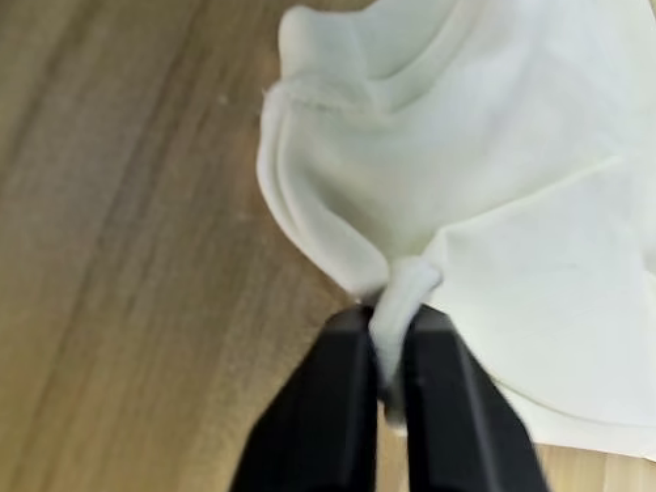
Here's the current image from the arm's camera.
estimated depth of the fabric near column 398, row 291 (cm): 8
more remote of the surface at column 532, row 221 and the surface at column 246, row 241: surface at column 532, row 221
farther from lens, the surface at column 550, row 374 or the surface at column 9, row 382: surface at column 550, row 374
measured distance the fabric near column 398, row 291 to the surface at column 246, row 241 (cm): 5
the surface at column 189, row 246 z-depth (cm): 10
